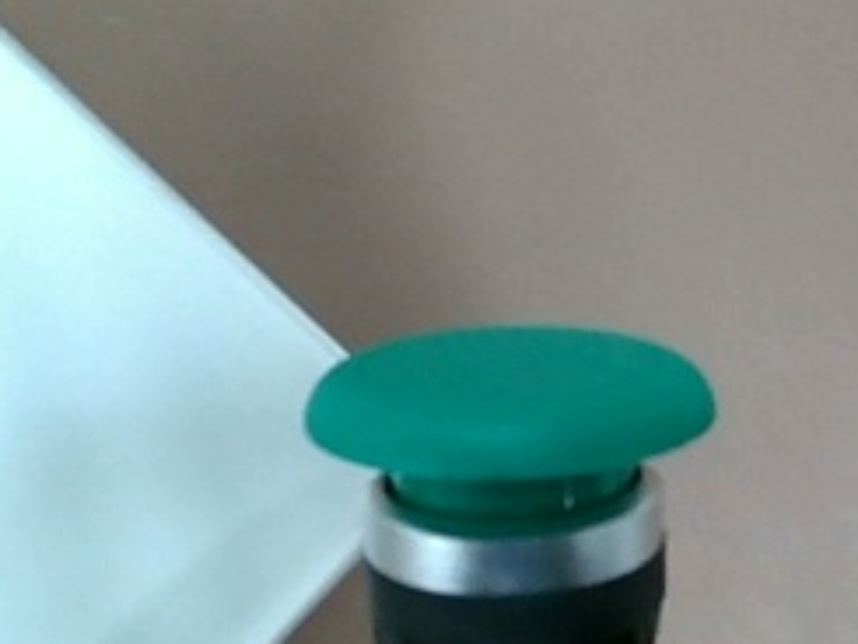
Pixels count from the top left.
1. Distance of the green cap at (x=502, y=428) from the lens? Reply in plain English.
From the lens, the green cap at (x=502, y=428) is about 0.128 metres away.
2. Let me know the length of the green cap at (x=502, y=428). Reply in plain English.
Measured end to end, the green cap at (x=502, y=428) is approximately 0.039 metres.
